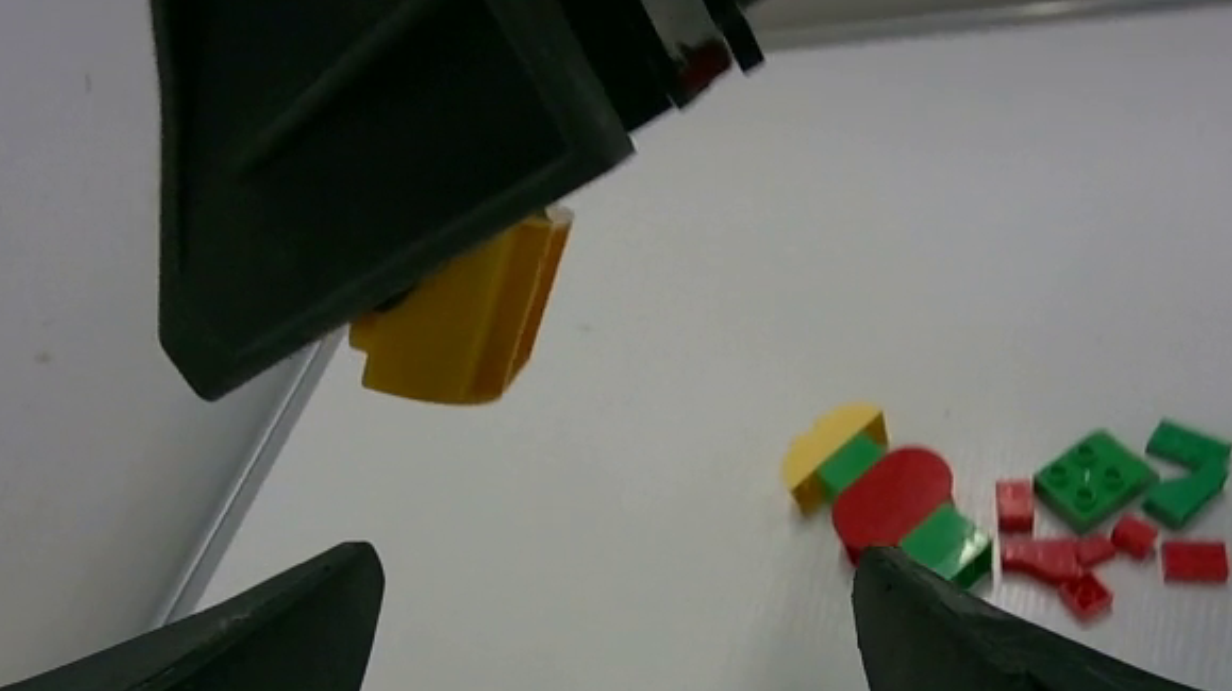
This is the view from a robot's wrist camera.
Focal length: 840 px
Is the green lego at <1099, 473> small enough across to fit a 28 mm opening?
no
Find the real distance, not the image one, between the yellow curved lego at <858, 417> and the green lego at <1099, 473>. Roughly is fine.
112 mm
